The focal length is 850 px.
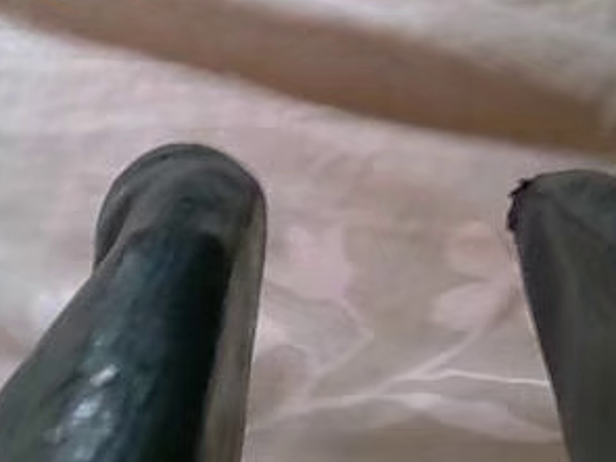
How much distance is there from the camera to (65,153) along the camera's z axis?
0.257m

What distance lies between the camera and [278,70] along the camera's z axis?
0.268 metres

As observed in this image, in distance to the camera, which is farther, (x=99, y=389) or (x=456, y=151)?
(x=456, y=151)

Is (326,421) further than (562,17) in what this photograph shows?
No

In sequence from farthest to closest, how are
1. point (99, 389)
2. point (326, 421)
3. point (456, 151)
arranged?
point (456, 151)
point (326, 421)
point (99, 389)

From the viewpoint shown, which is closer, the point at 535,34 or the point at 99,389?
the point at 99,389

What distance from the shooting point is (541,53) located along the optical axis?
0.856 ft

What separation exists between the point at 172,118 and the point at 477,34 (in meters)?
0.101

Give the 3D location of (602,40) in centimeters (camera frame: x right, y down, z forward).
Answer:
(9.8, -6.3, 26.6)

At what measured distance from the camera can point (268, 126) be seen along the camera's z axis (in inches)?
10.09

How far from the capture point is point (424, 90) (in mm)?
261

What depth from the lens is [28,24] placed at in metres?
0.289

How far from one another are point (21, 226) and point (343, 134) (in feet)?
0.313

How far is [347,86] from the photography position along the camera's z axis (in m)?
0.263

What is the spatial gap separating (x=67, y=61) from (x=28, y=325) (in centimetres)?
9.4

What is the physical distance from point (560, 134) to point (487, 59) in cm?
3.3

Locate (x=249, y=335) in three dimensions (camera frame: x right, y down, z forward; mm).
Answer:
(-5, 10, 82)

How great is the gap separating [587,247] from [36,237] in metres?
0.192

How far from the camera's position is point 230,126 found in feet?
0.848

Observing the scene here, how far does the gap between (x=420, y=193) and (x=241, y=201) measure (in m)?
0.164

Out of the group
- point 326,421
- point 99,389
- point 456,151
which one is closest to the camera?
point 99,389

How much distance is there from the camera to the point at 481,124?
25.9 cm

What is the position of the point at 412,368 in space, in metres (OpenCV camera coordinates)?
(0.027, 0.035, 0.216)
